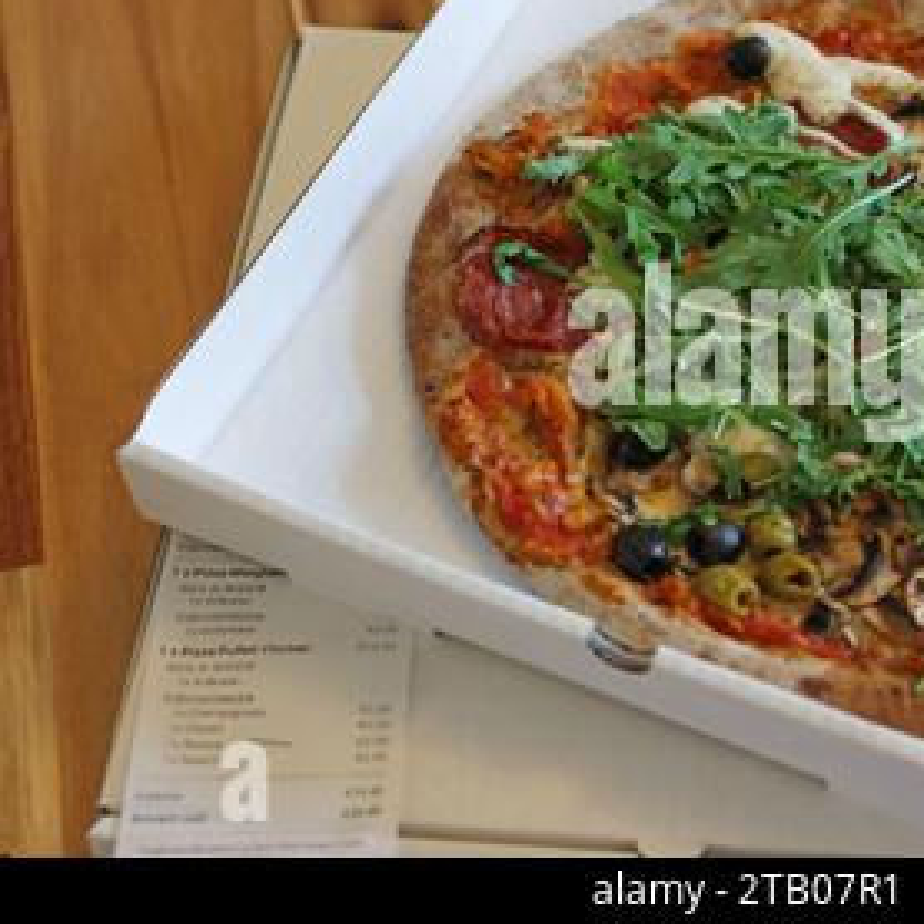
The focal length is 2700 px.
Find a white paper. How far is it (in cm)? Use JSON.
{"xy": [264, 716], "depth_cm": 86.5}
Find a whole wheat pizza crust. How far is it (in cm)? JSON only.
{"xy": [829, 676], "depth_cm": 83.7}
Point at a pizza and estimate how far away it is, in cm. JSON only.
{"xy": [882, 370], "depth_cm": 87.6}
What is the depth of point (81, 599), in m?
0.917
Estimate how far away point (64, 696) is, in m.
0.897
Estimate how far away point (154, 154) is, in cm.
102.7
